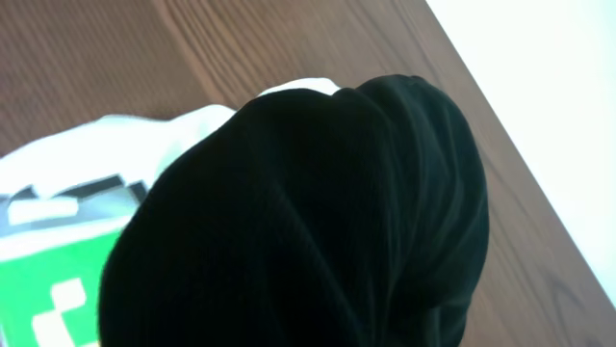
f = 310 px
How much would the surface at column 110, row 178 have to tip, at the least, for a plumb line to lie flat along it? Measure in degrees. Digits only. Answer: 87
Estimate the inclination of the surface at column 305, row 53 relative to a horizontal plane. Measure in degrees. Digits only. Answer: 0
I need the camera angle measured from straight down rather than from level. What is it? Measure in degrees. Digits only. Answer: 34
